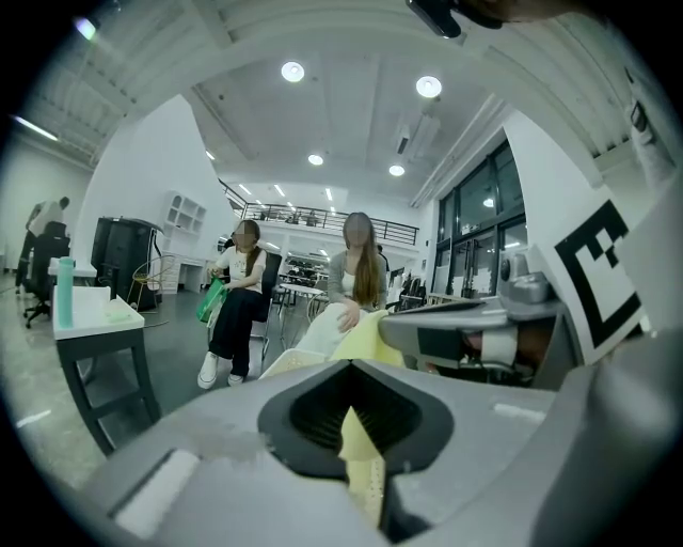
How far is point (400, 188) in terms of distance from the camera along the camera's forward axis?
5271mm

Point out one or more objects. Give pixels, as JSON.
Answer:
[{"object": "towel", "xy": [361, 454]}]

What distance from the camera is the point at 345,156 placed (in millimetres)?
4555

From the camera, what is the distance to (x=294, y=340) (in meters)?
1.79

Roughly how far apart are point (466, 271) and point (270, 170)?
7.15 metres

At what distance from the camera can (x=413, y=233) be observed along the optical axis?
228.05 inches

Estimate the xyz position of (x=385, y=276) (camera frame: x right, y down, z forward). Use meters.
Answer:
(0.262, -0.026, 1.073)

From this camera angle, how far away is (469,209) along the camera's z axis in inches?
135.62

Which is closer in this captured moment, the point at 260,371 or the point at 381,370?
the point at 381,370

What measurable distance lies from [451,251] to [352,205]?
12.679 ft

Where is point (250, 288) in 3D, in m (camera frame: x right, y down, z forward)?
(-0.760, 0.071, 1.154)

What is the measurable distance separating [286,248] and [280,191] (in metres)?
2.42

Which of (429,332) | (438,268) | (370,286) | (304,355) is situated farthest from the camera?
(438,268)

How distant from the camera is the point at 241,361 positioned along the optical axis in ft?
2.95

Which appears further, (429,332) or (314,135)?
(314,135)

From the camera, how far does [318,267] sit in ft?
18.64

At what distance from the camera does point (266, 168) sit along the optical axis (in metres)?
4.97

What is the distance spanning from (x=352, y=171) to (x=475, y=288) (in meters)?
5.20
